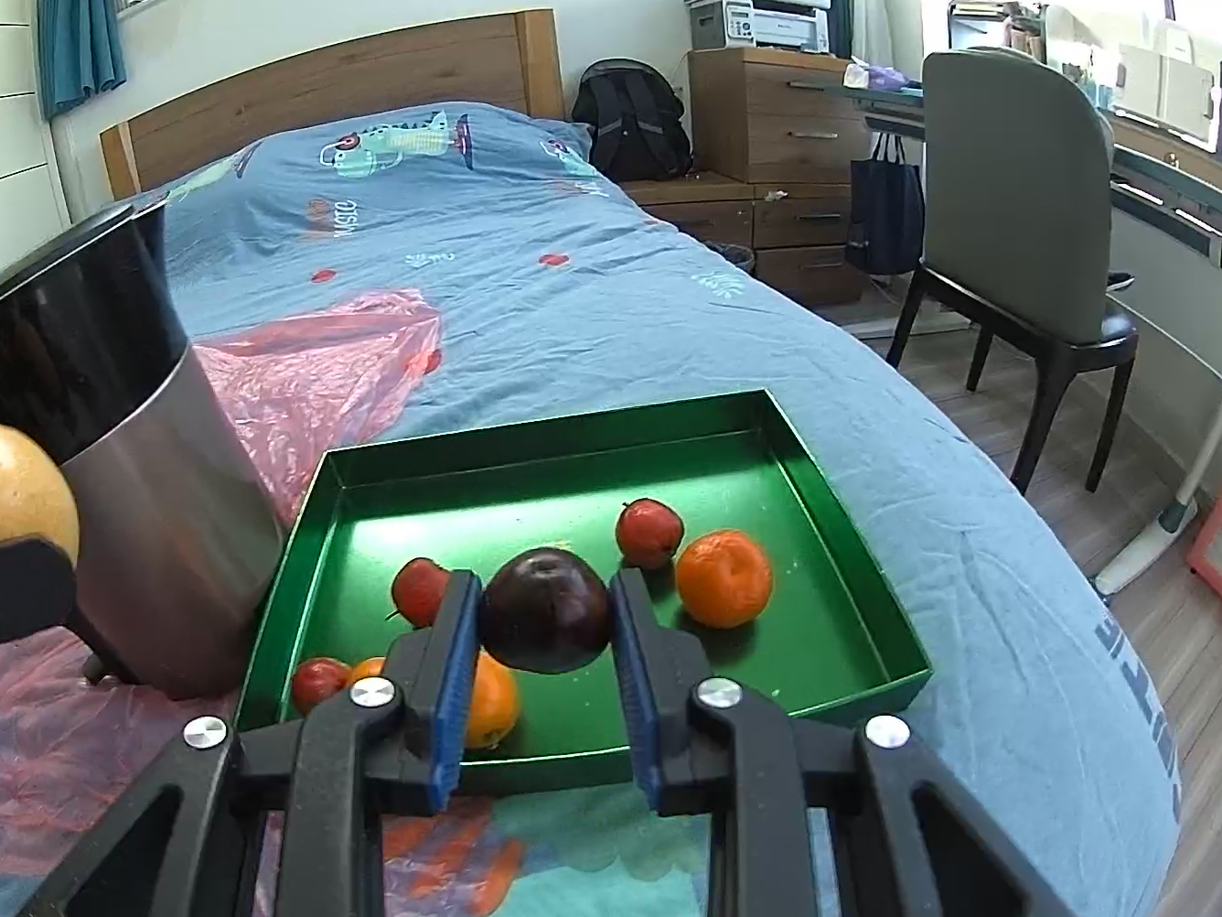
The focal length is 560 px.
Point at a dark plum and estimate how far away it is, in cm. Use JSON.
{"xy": [547, 609], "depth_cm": 10.2}
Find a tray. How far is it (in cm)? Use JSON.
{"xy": [804, 550], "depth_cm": 27.6}
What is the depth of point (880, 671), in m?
0.208
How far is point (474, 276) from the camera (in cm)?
70.5
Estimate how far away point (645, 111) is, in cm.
147.4
